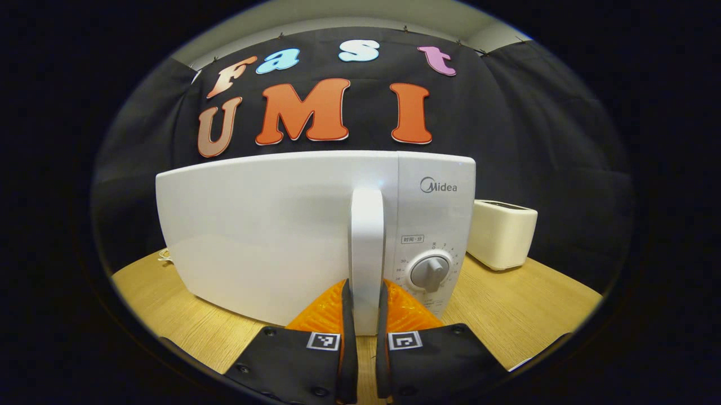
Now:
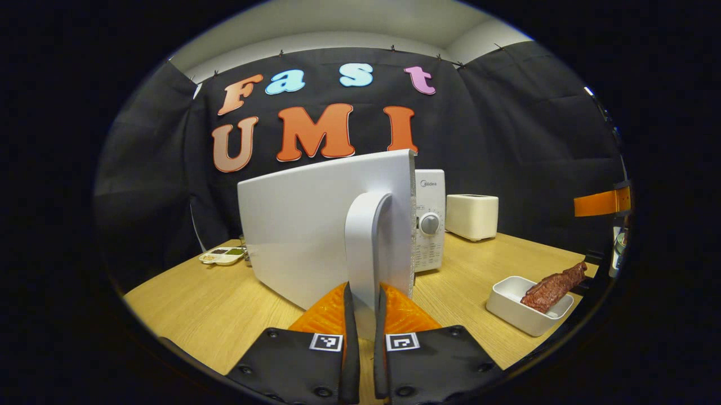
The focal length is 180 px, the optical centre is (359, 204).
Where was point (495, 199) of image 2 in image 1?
[533, 213]
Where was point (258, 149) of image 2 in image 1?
[238, 131]
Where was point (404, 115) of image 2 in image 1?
[415, 94]
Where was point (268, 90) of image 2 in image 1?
[259, 69]
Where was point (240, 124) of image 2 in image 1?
[224, 105]
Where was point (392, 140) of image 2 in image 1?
[399, 122]
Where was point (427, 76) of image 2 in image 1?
[445, 57]
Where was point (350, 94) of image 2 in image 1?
[349, 69]
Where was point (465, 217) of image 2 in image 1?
[490, 236]
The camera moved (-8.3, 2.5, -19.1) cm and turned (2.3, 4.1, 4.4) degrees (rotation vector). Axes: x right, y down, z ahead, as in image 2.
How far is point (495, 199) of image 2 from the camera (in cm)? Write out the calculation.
Same point in image 1: (533, 213)
Lens distortion: too large to triangulate
Estimated depth: about 48.6 cm
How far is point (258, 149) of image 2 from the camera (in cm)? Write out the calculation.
Same point in image 1: (238, 131)
Lens distortion: too large to triangulate
Estimated depth: about 73.4 cm
